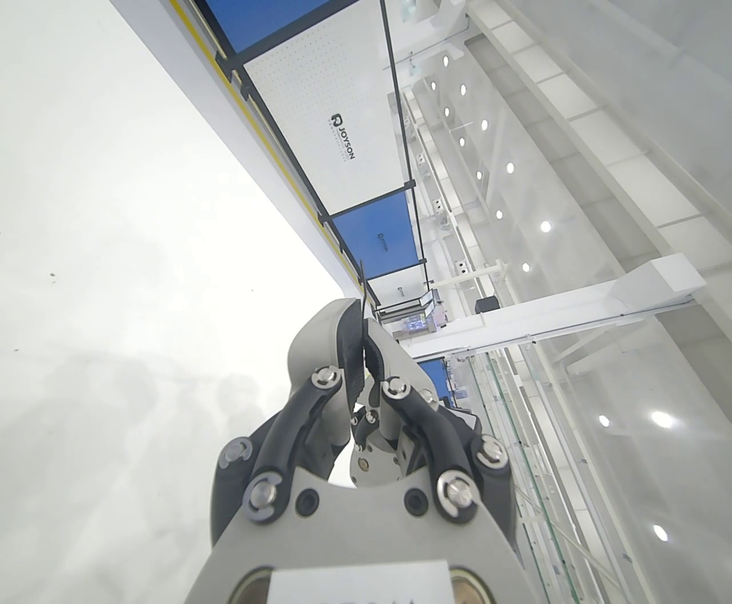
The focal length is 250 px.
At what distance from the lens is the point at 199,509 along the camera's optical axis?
21.7 cm

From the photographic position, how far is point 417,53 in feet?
14.181

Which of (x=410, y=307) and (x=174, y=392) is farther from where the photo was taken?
(x=410, y=307)

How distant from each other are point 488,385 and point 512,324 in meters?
2.091

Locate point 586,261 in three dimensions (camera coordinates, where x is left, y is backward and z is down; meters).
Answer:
(-2.642, -2.934, -0.535)

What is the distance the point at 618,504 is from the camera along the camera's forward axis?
3.213 metres

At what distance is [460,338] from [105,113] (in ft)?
10.726

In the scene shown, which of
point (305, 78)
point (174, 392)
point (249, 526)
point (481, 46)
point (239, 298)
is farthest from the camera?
point (481, 46)

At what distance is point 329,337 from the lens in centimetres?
10.1

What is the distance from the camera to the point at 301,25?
52.04 inches

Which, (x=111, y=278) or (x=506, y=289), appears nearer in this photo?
(x=111, y=278)

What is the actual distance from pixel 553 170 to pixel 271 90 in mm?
3404

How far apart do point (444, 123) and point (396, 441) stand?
612.8 cm

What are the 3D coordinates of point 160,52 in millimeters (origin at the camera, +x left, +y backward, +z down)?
(819, -1056, -1059)

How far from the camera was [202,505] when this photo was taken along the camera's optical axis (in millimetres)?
219

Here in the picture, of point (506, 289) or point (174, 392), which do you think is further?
point (506, 289)

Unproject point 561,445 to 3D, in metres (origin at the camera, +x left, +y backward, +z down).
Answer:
(-3.074, -3.823, 2.069)

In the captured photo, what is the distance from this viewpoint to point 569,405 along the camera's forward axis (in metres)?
3.728

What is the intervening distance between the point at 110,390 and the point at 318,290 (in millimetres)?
449

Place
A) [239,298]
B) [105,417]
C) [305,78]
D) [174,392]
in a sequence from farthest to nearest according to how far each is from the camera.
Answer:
[305,78]
[239,298]
[174,392]
[105,417]

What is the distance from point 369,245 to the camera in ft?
8.576

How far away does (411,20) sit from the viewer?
13.071 feet

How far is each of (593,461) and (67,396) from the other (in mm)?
5174
